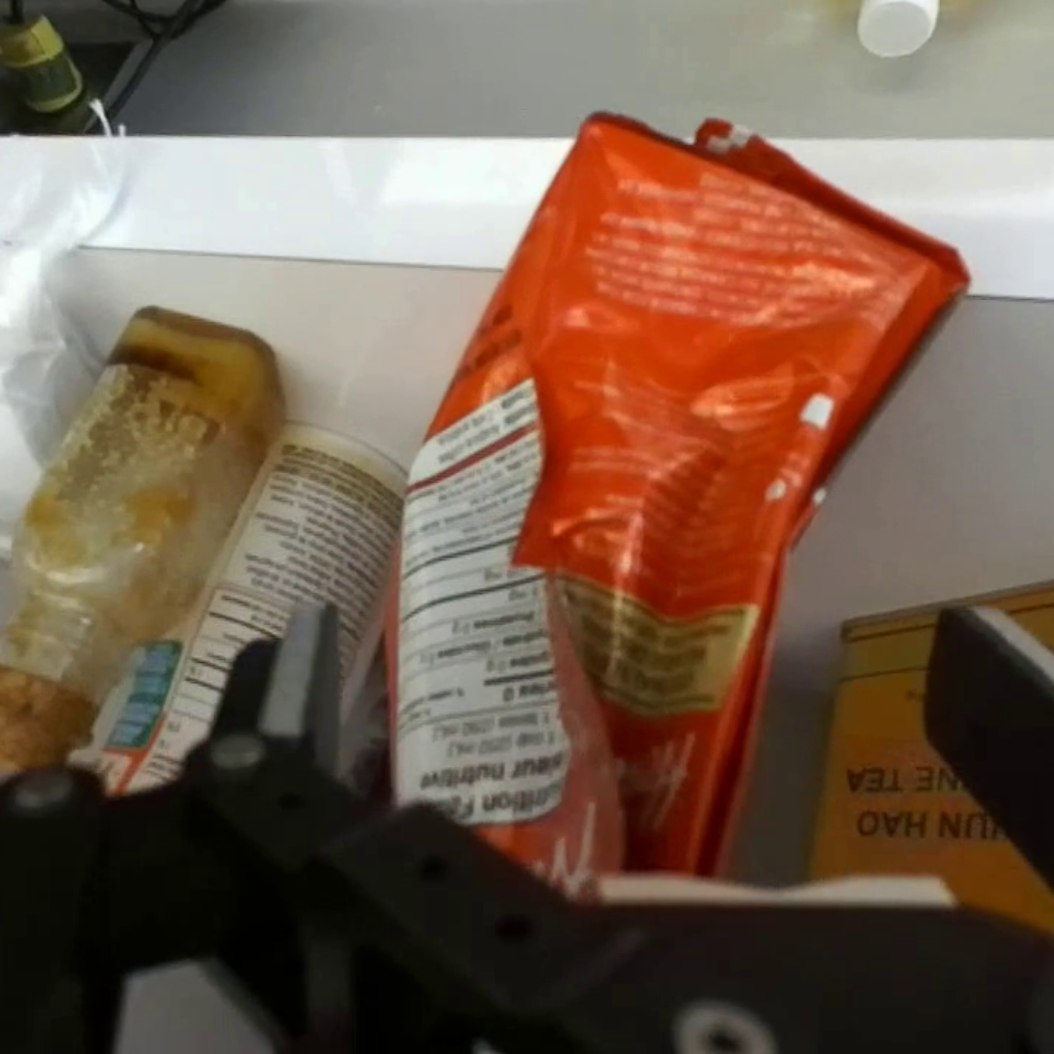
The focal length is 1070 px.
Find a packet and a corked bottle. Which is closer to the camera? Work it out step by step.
Packet: at (720, 302), depth ~ 16.7 cm
Corked bottle: at (141, 492), depth ~ 25.6 cm
Compare the depths: 16.7 < 25.6
Answer: packet
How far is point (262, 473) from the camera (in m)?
0.294
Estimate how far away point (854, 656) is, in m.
0.305
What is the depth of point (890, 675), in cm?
29.1
